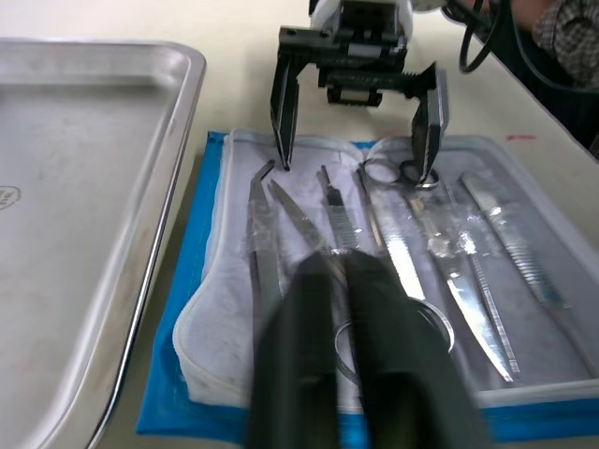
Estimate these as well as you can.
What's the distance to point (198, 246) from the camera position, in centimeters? That's 16.2 centimeters.
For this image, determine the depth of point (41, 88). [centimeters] 28.6 centimeters or so.
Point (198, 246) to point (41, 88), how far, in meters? It's about 0.235 meters.
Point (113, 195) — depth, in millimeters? Depth: 201 millimeters.
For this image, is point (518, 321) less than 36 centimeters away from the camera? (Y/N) Y
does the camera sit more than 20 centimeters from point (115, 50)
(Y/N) Y
